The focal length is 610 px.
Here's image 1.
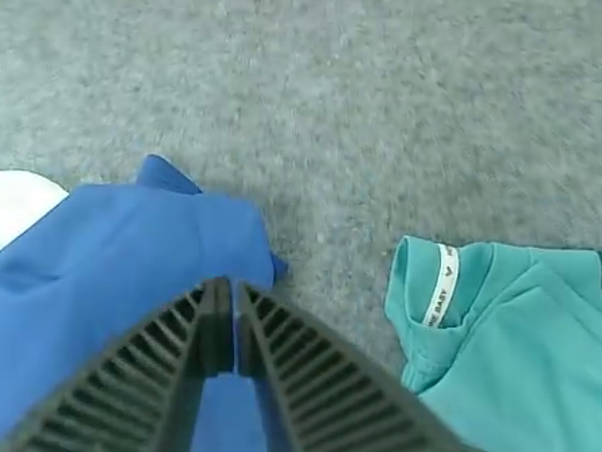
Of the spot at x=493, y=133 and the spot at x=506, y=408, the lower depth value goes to the spot at x=506, y=408.
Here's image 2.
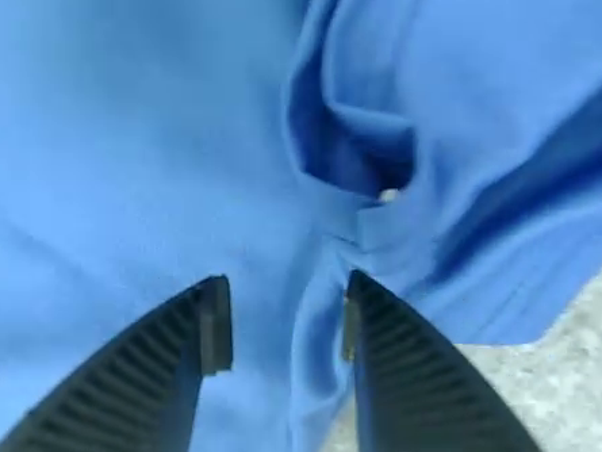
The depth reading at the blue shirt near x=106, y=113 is 15.3 centimeters.
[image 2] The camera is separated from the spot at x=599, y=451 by 20.1 centimeters.
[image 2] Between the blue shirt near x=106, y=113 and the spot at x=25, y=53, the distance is 2.4 centimeters.
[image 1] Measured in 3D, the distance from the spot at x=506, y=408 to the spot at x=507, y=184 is 13.4 centimeters.
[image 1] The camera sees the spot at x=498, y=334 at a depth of 33.7 centimeters.
